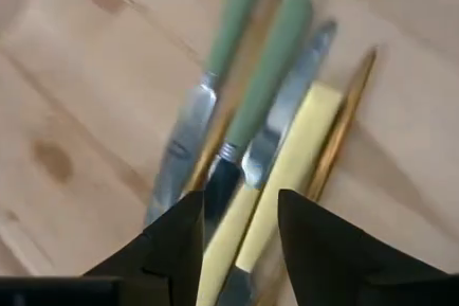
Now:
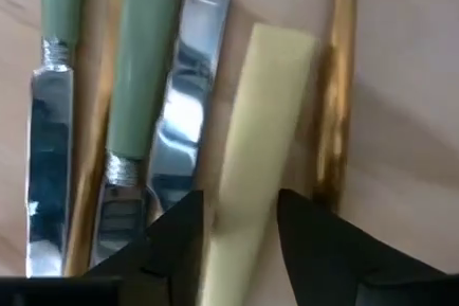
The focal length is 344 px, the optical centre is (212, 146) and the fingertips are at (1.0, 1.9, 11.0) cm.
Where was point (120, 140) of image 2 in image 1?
[233, 138]
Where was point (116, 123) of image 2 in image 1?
[234, 129]
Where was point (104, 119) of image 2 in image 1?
[225, 125]
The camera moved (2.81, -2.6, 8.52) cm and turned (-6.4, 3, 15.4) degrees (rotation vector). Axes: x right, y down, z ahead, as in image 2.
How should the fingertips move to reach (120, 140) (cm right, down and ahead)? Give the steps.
Same point in image 1: (233, 138)
Lens distortion: small
With the camera's turn undone = (233, 138) rotated by (6.4, -3, -15.4) degrees = (207, 97)
Parallax in x = 207 - 120 = 87 px
Pixels from centre = 207 - 212 = -5 px
Depth = (focal length * move right - pixels from centre * move ahead) / parallax = (344 * 2.81 - (-5) * 8.52) / 87 = (966.64 - (-42.6)) / 87 = 1009.24 / 87 = 11.6 cm
Right of the camera = (x - centre x) * depth / focal length = (120 - 212) * 11.6 / 344 = -3.1 cm
Down from the camera = (y - centre y) * depth / focal length = (140 - 146) * 11.6 / 344 = -0.2 cm
From the fingertips = (right, down, depth) - fingertips = (-3.1, -0.2, 11.6) - (1.0, 1.9, 11.0) = (-4.1, -2.1, 0.6) cm
Between the fingers? maybe
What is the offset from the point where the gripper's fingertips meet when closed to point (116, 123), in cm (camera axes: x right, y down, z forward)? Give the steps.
Same point in image 1: (234, 129)
Lens distortion: small
With the camera's turn undone = (234, 129) rotated by (6.4, -3, -15.4) degrees = (206, 88)
Parallax in x = 206 - 116 = 90 px
Pixels from centre = 206 - 212 = -6 px
Depth = (focal length * move right - pixels from centre * move ahead) / parallax = (344 * 2.81 - (-6) * 8.52) / 90 = (966.64 - (-51.12)) / 90 = 1017.76 / 90 = 11.3 cm
Right of the camera = (x - centre x) * depth / focal length = (116 - 212) * 11.3 / 344 = -3.2 cm
Down from the camera = (y - centre y) * depth / focal length = (123 - 146) * 11.3 / 344 = -0.8 cm
From the fingertips = (right, down, depth) - fingertips = (-3.2, -0.8, 11.3) - (1.0, 1.9, 11.0) = (-4.2, -2.7, 0.3) cm
Between the fingers? no
